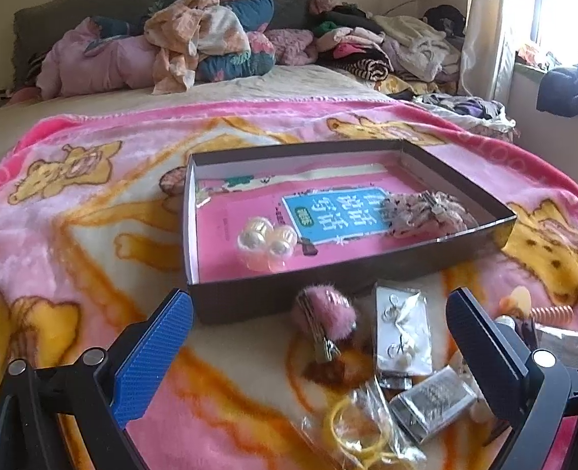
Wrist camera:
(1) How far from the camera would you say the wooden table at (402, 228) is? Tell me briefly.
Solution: I can't see the wooden table here.
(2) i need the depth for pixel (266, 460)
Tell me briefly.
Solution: 13.4cm.
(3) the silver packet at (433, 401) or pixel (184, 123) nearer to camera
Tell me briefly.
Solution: The closer one is the silver packet at (433, 401).
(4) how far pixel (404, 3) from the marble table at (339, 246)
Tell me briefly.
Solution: I can't find the marble table in this picture.
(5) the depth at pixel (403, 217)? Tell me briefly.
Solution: Pixel (403, 217) sits about 27.3cm away.
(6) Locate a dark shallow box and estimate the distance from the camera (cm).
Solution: (342, 279), 21.3cm
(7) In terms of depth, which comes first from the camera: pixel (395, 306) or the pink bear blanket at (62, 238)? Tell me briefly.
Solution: I'd say pixel (395, 306).
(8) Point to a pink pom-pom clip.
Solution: (326, 312)
